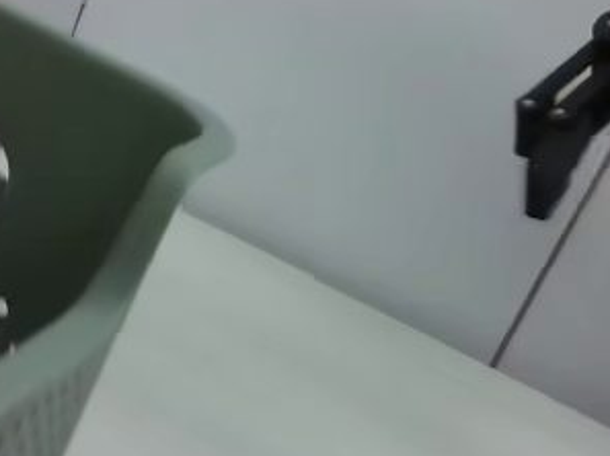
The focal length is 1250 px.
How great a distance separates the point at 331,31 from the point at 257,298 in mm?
206

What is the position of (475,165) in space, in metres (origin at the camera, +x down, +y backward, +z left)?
(-0.043, -0.891, -0.117)

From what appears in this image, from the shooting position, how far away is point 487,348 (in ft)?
3.009

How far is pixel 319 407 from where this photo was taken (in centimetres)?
68.7

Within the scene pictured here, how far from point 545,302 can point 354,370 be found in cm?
20.2

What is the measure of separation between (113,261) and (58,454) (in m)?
0.079

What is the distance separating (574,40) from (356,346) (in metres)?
0.249

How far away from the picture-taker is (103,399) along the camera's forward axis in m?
0.585

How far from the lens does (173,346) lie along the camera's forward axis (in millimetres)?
678

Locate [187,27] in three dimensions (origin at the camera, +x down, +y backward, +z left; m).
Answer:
(-0.145, -0.911, 0.085)

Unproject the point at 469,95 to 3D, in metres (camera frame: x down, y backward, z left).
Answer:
(-0.090, -0.880, -0.110)

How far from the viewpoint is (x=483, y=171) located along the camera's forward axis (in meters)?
0.891

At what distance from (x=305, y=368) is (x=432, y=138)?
0.234 meters

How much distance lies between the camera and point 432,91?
34.83 inches

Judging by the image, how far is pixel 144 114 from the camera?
35.4 cm

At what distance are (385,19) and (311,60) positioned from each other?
0.058 meters

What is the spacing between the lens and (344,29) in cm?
88.7

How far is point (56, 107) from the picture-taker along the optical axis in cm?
36.5

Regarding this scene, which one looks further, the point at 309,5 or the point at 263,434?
the point at 309,5
